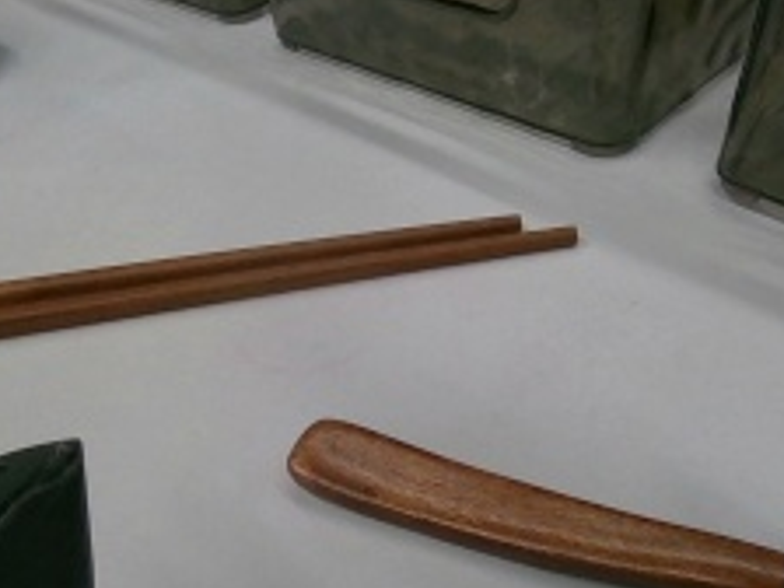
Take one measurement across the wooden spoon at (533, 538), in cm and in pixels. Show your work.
Real span: about 1.3 cm
Endpoints: (526, 563), (547, 493)
Span in the image = sqrt((547 - 526)^2 + (563 - 493)^2) = 73 px
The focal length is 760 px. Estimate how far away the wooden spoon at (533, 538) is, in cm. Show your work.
Depth = focal length * real span / span in the image = 760 * 1.3 / 73 = 13.5 cm
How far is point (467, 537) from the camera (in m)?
0.14
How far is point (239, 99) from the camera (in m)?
0.26
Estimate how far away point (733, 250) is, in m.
0.18
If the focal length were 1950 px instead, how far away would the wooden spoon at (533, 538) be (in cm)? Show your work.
Depth = focal length * real span / span in the image = 1950 * 1.3 / 73 = 34.7 cm
